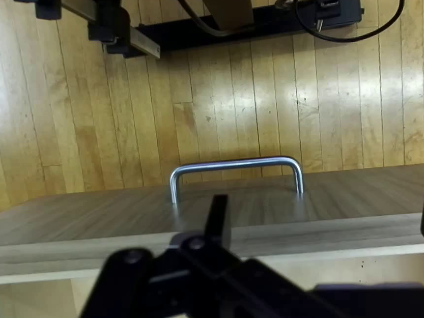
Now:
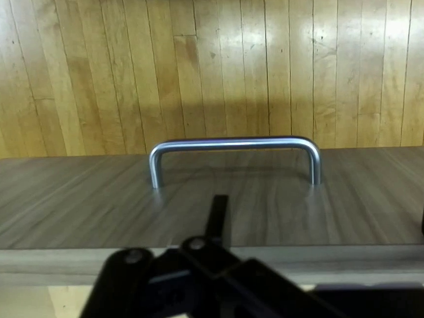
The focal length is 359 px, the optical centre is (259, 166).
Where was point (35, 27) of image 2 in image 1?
[47, 102]
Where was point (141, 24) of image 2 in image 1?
[143, 95]
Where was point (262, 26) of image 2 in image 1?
[251, 91]
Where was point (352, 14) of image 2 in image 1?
[329, 78]
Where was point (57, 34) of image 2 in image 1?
[67, 106]
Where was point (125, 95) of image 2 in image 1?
[128, 158]
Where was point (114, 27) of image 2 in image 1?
[119, 99]
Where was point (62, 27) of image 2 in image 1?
[72, 101]
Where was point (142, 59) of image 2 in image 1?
[144, 125]
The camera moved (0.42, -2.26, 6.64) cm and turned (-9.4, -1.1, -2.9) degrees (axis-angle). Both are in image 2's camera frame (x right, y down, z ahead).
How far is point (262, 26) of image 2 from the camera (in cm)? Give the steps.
In image 1: (251, 91)
Lens distortion: small
Without the rotation = (251, 91) rotated by (9.4, 1.1, 2.9) degrees = (263, 27)
Disparity in x = 263 - 262 = 1 px, too small to triangulate
Depth by eye ≈ 88.5 cm
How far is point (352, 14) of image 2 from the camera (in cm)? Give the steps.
In image 1: (329, 78)
Lens distortion: small
Without the rotation = (329, 78) rotated by (9.4, 1.1, 2.9) degrees = (346, 16)
Disparity in x = 346 - 352 = -6 px, too small to triangulate
Depth by eye ≈ 86.7 cm
